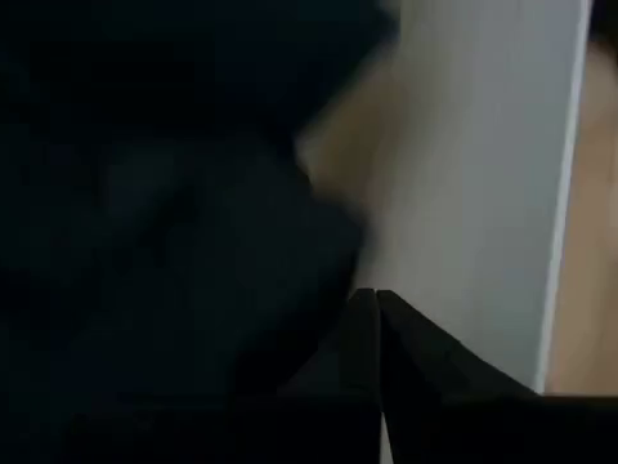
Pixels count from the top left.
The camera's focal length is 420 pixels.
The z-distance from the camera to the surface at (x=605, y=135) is 41.9 centimeters.
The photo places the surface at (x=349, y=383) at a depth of 6.0 centimeters.
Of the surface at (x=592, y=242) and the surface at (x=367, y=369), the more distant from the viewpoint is the surface at (x=592, y=242).
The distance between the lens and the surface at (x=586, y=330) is 38.0 centimeters.
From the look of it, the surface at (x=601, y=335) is 38.4 centimeters from the camera.
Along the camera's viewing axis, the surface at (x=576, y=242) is 38.9 centimeters out.
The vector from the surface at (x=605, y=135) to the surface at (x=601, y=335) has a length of 20.9 centimeters.
